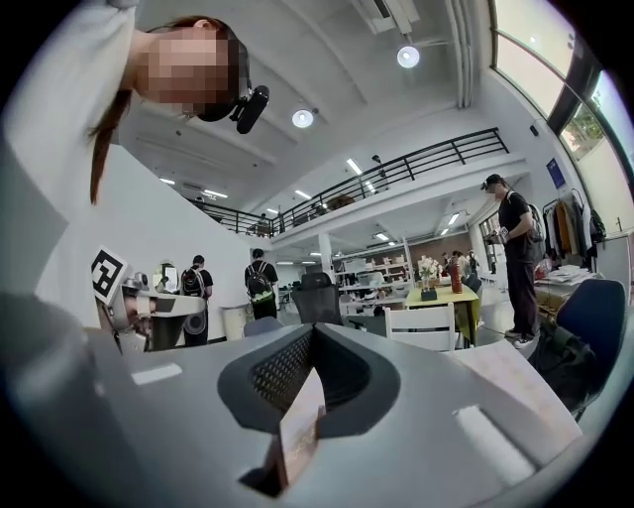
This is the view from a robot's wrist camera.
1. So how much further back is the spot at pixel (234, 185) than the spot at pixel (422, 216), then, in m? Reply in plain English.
By about 2.25 m.
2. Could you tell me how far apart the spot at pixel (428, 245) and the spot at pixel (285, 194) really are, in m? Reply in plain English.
I'd say 7.05 m.
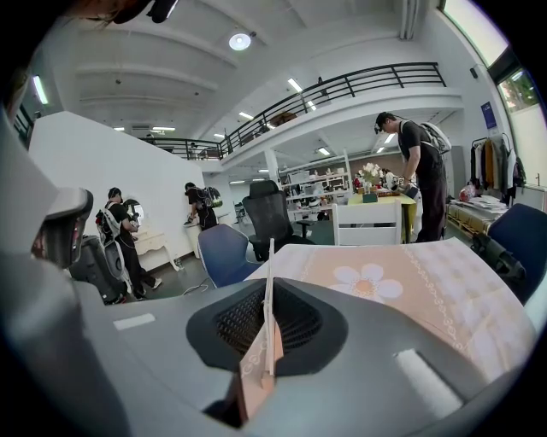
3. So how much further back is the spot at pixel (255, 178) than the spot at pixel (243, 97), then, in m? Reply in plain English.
By about 3.45 m.
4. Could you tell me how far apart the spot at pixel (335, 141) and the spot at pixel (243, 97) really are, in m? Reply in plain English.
I'd say 3.94 m.
